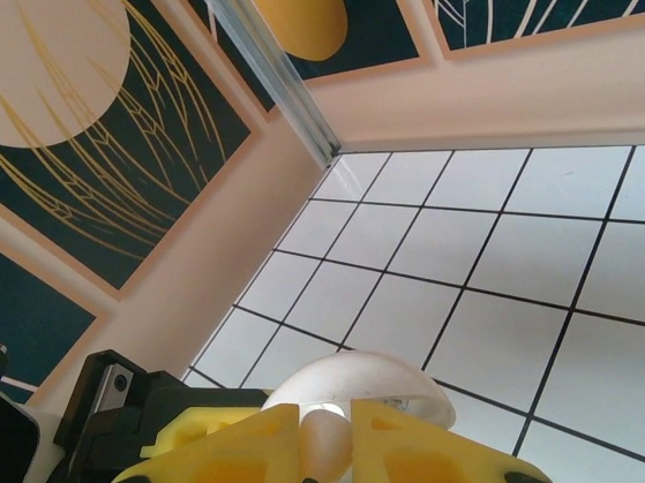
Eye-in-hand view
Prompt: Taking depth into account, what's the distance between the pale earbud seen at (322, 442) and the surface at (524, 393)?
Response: Best guess: 32.2 centimetres.

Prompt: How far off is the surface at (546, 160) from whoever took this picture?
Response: That's 50.9 centimetres.

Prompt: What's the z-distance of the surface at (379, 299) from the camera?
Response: I'd estimate 50.2 centimetres.

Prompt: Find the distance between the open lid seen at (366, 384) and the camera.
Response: I'd estimate 10.2 centimetres.

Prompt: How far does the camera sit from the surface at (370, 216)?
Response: The camera is 60.3 centimetres from the surface at (370, 216).

